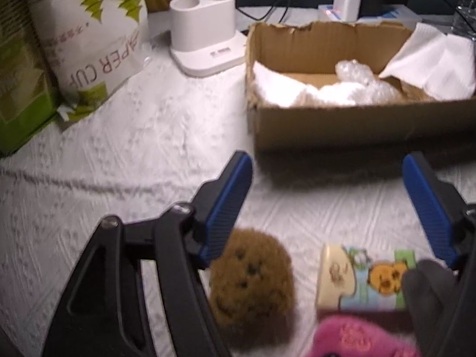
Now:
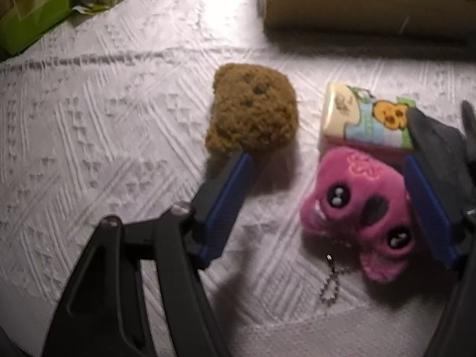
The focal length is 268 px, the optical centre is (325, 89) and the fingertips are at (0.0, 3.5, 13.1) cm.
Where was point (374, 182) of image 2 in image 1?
[364, 352]
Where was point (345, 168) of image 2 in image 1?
[338, 340]
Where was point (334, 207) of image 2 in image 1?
out of view
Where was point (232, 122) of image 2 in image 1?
[231, 303]
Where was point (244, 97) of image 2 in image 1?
[239, 278]
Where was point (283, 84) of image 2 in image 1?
[276, 260]
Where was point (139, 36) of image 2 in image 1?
[126, 160]
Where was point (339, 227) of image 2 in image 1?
out of view
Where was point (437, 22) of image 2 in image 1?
[445, 125]
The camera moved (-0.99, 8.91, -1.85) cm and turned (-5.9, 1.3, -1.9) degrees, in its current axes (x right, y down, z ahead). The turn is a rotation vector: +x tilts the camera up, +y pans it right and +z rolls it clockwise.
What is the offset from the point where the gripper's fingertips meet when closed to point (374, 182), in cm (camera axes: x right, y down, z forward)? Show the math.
Match in image 1: (364, 352)
Lens distortion: too large to triangulate
Depth ≈ 12.4 cm
Right of the camera ≈ 2.4 cm
Down from the camera ≈ 4.6 cm
From the fingertips = (right, down, depth) - fingertips = (2.4, 4.6, 12.4) - (0.0, 3.5, 13.1) = (2.4, 1.1, -0.7) cm
Between the fingers? maybe
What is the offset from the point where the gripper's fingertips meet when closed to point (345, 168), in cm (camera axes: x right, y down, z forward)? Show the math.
Match in image 1: (338, 340)
Lens distortion: too large to triangulate
Depth ≈ 13.1 cm
Right of the camera = (x - centre x) × depth / focal length = (345 - 325) × 13.1 / 268 = 1.0 cm
Down from the camera = (y - centre y) × depth / focal length = (168 - 89) × 13.1 / 268 = 3.9 cm
From the fingertips = (right, down, depth) - fingertips = (1.0, 3.9, 13.1) - (0.0, 3.5, 13.1) = (1.0, 0.4, 0.0) cm
Between the fingers? yes
